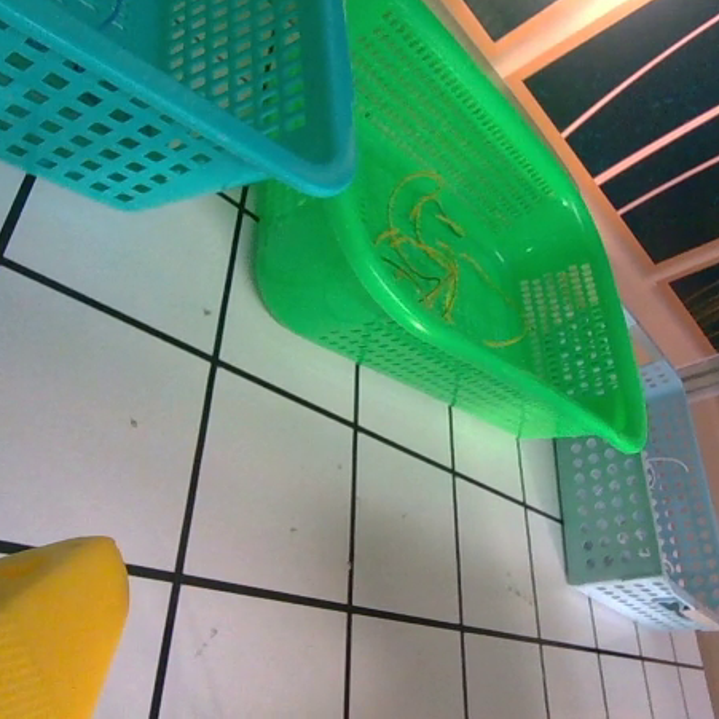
If this photo were flipped left-to-right, on which side would the teal basket at (139, 80) appear, right or left? Answer: right
If the teal basket at (139, 80) were pushed directly away from the centre of the photo, which way would it move in the image, right or left? Answer: left
